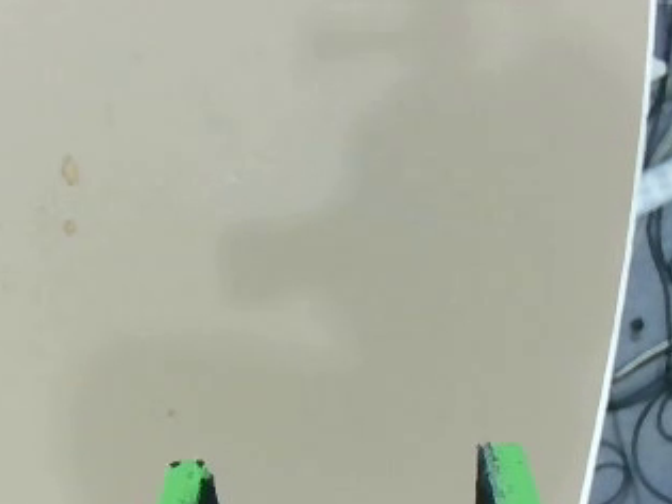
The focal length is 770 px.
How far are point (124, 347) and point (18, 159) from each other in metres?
0.088

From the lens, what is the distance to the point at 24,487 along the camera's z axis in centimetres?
32.4

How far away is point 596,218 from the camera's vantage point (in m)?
0.296

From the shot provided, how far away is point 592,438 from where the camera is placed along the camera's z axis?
324 millimetres

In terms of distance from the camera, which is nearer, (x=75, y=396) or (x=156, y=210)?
(x=156, y=210)

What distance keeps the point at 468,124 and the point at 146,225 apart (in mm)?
128

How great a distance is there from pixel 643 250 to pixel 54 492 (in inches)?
43.49

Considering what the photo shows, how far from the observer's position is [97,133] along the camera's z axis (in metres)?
0.283

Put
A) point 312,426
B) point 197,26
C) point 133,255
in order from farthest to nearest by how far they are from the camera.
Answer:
1. point 312,426
2. point 133,255
3. point 197,26

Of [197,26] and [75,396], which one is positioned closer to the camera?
[197,26]

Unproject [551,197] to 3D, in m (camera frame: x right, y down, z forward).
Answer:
(0.084, -0.022, 0.293)

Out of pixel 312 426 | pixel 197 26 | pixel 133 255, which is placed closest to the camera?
pixel 197 26

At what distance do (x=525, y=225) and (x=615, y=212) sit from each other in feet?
0.124

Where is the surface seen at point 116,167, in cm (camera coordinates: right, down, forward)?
(-8.4, -3.3, 28.6)

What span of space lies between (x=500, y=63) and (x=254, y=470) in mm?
196

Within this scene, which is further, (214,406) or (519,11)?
(214,406)

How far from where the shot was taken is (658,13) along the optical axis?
3.663ft

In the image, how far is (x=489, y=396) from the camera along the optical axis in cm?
31.6

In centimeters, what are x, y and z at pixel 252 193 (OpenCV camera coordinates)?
(-3.1, -2.2, 29.0)

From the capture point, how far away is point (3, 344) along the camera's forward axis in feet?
1.000

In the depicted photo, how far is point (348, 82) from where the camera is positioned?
280 mm

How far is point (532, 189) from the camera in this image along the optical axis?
29.2 centimetres

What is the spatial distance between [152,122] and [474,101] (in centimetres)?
12.0
